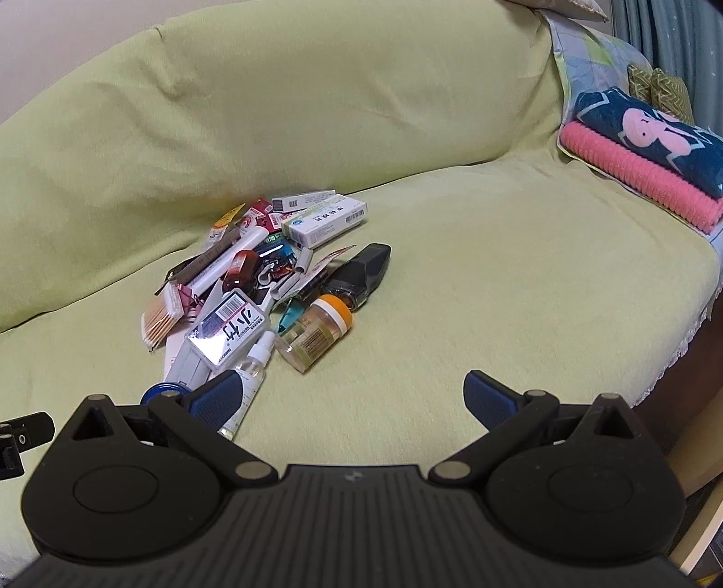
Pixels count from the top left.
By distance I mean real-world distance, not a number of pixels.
Going straight from the spot at <391, 38> to the spot at <330, 415> covers 0.661 metres.
Looking at the spot at <437, 456> and the spot at <210, 142>, what sits nearer the lens is the spot at <437, 456>.
The distance from the camera to the spot at <429, 53> is 0.565 metres.
Out of the spot at <391, 38> and the spot at <330, 415>, closest to the camera is the spot at <330, 415>.
Seen from the camera, the spot at <167, 427> lies at a depth of 0.069 metres.
The spot at <373, 57> sits 0.538 metres from the camera.
The spot at <429, 53> lies at a distance from the spot at <437, 456> of about 0.708 metres.
The spot at <373, 57> lies at a distance from the spot at <210, 142> of about 0.349 metres.
